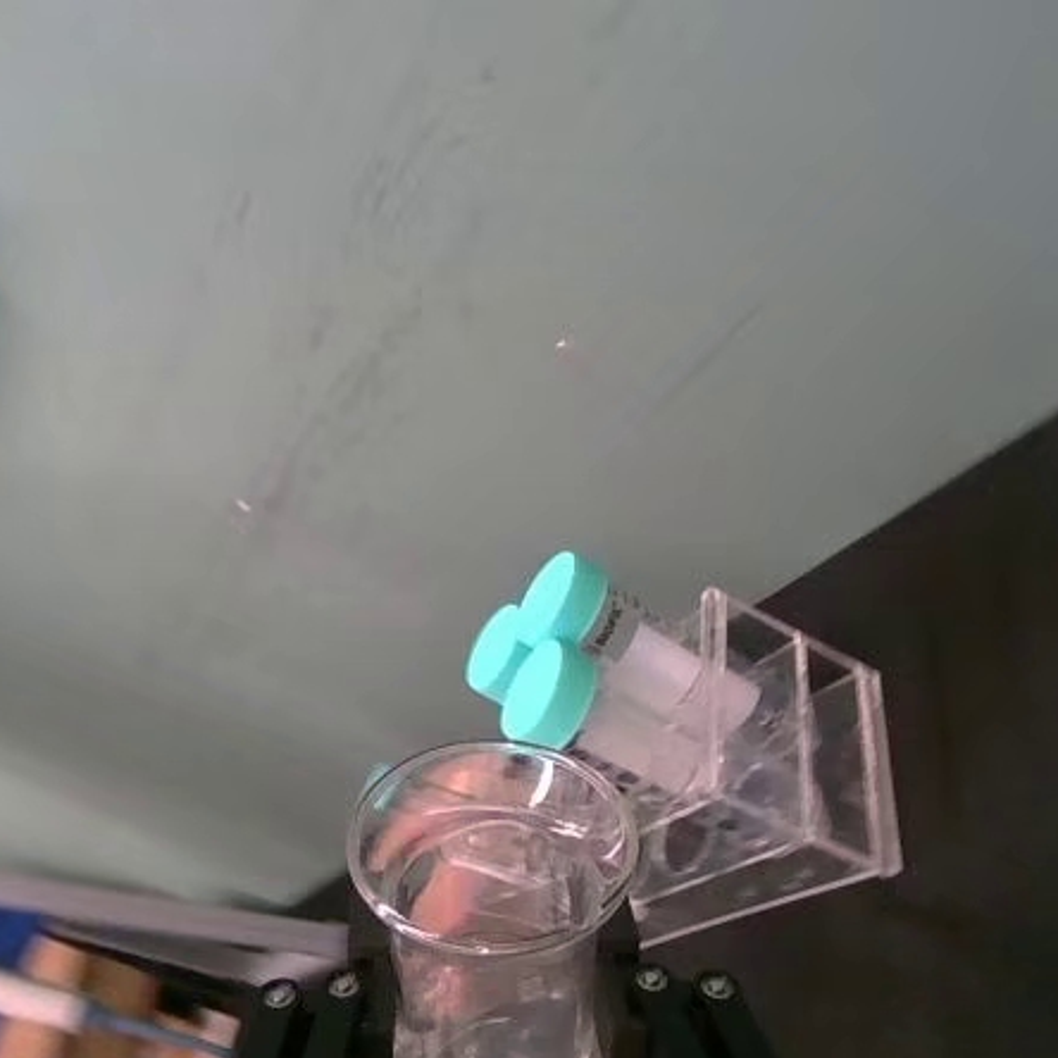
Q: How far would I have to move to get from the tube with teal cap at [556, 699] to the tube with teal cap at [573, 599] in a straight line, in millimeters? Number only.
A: 36
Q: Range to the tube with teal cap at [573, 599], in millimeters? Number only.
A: 291
